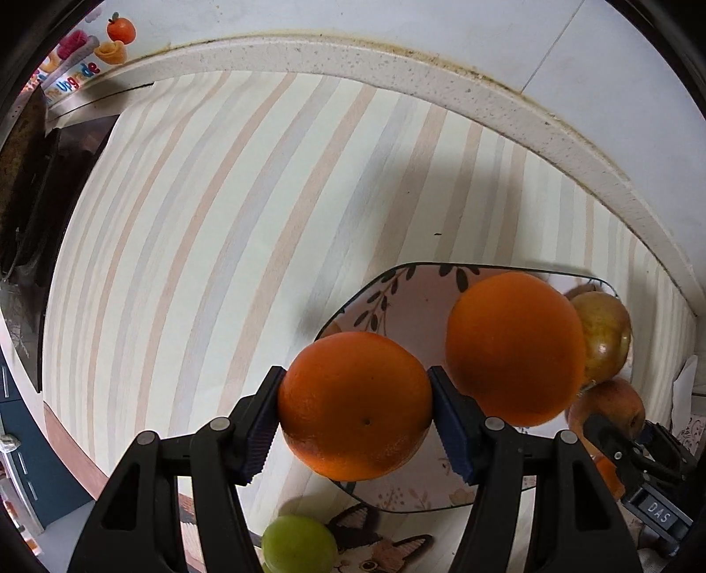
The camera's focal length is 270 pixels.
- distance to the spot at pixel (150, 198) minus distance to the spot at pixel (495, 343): 7.9 centimeters
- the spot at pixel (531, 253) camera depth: 17.6 centimeters
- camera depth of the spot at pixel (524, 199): 18.0 centimeters
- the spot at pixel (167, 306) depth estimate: 17.0 centimeters
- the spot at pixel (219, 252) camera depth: 17.4 centimeters
